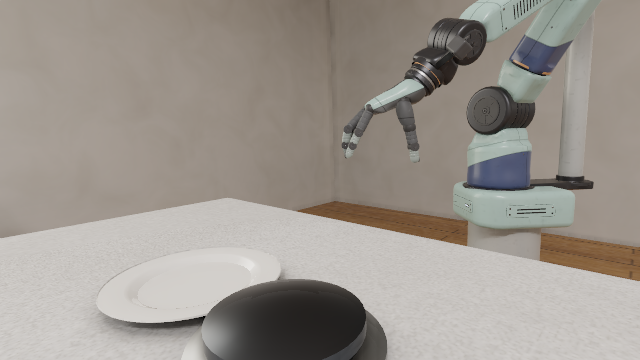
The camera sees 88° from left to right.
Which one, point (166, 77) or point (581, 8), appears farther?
point (166, 77)

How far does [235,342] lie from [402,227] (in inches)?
126.35

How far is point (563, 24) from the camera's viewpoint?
67.7cm

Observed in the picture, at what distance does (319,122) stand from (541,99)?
2.414 metres

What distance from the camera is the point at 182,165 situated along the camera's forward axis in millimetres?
3095

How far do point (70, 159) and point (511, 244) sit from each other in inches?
113.37

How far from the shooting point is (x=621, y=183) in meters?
2.570

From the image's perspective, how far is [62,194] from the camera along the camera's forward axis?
2.468 m

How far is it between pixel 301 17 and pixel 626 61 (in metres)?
3.108

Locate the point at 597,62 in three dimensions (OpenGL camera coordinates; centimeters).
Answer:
(214.2, 90.7, -258.1)

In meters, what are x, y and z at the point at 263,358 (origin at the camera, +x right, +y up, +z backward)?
(-0.034, -0.106, -0.198)

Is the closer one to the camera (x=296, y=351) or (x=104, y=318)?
(x=296, y=351)

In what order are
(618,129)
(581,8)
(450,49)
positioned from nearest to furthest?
(450,49) < (581,8) < (618,129)

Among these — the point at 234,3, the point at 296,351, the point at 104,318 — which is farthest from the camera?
the point at 234,3

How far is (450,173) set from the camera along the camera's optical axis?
3.490 m

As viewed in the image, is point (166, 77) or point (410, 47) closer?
point (166, 77)

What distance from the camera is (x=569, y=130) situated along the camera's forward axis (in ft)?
2.748

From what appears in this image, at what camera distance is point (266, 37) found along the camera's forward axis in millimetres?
3661

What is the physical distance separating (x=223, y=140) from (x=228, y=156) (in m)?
0.170

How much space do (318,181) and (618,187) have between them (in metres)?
2.959

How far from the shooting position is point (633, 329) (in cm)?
26.0

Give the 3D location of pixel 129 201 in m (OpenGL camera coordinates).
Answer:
(-1.592, -0.180, -2.795)

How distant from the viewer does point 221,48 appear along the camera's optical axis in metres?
3.290
